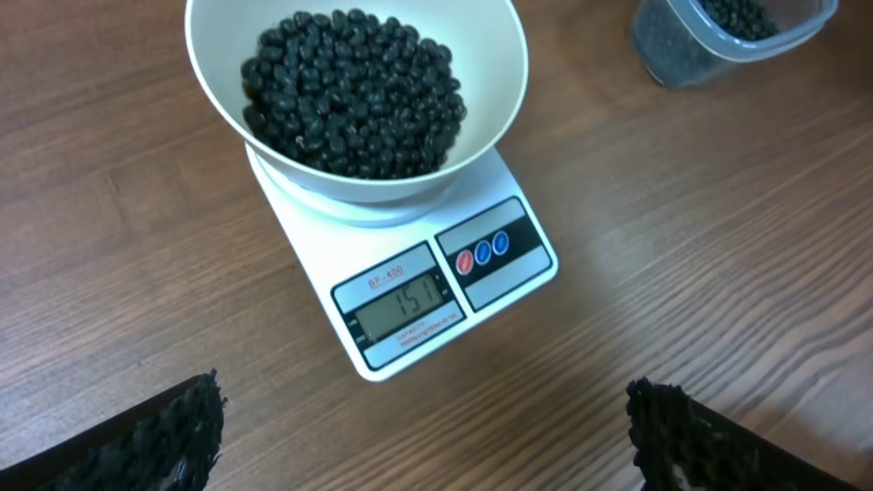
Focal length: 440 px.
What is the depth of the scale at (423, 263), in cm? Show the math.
Physical size: about 14.9 cm
Edge pixels: (304, 269), (502, 161)
Size in the image = sqrt((502 - 304)^2 + (269 - 161)^2) = 226 px
Distance = focal length * physical size / size in the image = 440 * 14.9 / 226 = 29.0 cm
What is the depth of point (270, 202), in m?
0.286
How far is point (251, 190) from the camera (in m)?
0.286
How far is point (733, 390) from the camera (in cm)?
32.4
